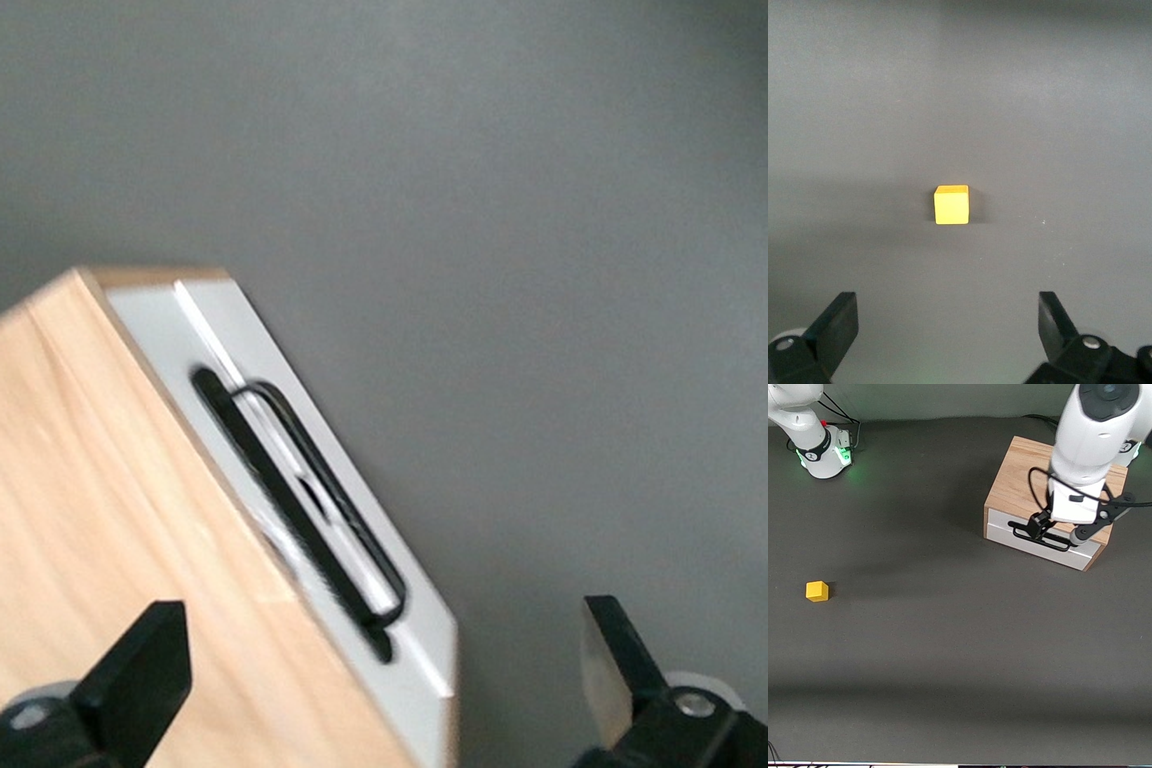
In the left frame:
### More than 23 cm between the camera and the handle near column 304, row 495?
yes

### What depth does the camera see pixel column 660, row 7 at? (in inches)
It's 18.3 in away.

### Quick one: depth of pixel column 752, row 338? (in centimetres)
Its depth is about 49.4 cm.

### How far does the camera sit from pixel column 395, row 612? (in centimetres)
The depth is 40.3 cm.

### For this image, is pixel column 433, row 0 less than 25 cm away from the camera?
no

